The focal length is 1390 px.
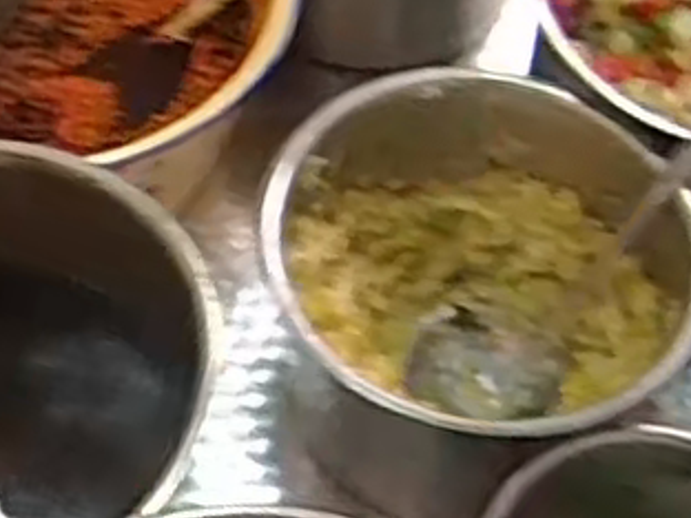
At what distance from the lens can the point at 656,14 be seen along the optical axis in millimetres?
639

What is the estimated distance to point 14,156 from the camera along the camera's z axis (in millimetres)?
484

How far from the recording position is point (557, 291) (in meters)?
0.557

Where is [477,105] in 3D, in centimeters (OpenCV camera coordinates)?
(5.1, -6.0, 54.3)

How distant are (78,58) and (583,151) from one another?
20.8 centimetres

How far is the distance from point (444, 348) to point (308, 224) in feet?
0.245

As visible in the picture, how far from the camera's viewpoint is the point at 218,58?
1.869 feet

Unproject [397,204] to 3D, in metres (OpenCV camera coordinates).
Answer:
(0.021, -0.023, 0.575)

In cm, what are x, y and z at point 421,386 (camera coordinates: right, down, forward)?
(3.0, 5.0, 55.5)

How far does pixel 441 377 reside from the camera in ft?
1.823

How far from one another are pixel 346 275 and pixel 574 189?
0.096 meters

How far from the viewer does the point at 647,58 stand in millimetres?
640

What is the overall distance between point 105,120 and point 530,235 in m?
0.178

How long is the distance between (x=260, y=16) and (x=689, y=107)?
20.1cm

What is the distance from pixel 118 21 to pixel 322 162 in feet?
0.410

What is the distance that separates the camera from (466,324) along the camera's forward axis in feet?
1.837

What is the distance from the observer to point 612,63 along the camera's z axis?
0.635 m

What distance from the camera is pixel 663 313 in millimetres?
531
